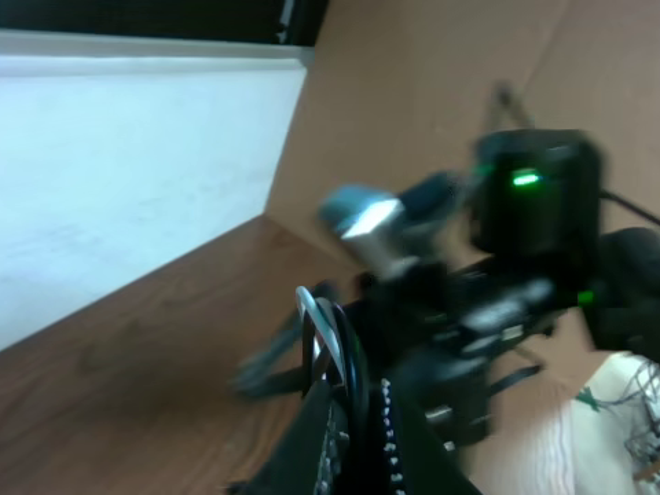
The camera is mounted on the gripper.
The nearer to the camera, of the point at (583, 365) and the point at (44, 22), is the point at (44, 22).
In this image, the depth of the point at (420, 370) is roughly 20 cm.
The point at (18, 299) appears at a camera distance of 58 cm.
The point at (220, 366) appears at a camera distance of 69 cm.
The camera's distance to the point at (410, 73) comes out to 86 cm.
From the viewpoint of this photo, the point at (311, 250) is 105 cm away.
